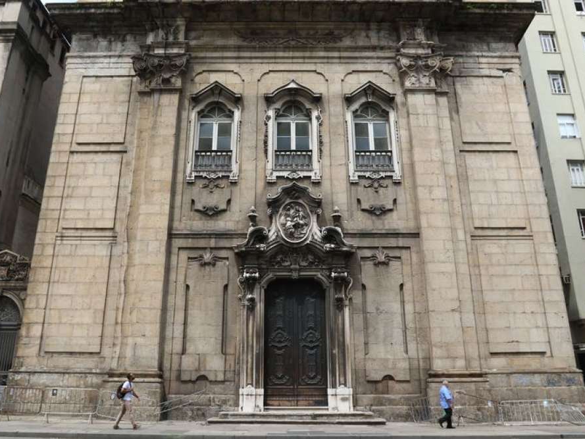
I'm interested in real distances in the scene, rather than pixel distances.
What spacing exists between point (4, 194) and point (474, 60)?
17.2 m

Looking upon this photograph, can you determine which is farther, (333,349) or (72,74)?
(72,74)

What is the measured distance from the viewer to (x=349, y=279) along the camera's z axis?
1437cm

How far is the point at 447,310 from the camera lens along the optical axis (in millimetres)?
14080

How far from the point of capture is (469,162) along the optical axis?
16044mm

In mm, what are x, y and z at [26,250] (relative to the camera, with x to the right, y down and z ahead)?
(-10349, 1205, 18986)

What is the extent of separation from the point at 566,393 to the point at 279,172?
402 inches

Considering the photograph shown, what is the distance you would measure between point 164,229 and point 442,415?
9.26 meters

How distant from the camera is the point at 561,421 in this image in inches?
520

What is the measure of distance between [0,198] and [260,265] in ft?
32.9

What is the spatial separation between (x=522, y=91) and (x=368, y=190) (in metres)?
6.51

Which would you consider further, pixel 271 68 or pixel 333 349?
pixel 271 68

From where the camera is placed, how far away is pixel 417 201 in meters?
15.2

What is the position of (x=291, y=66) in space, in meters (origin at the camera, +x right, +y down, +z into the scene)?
(-0.05, -5.22, 16.83)

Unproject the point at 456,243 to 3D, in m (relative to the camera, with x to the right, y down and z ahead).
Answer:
(4.89, 0.71, 14.90)

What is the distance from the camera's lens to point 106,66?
16.9 m

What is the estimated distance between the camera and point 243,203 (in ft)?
49.9

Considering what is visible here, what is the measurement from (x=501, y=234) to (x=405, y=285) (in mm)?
3447

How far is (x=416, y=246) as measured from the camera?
14961mm

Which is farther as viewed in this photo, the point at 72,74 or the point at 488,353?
the point at 72,74

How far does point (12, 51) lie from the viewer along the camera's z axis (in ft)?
58.9
